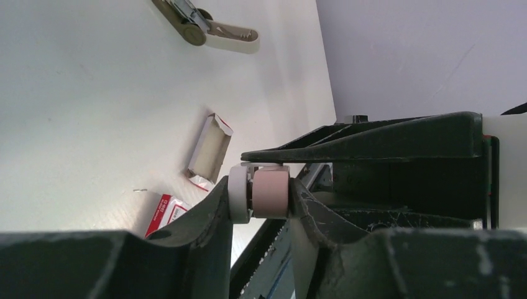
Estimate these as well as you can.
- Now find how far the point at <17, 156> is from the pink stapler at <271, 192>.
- 0.159 meters
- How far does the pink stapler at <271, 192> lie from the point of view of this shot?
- Approximately 0.125 meters.
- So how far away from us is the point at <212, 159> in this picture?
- 0.306 meters from the camera.
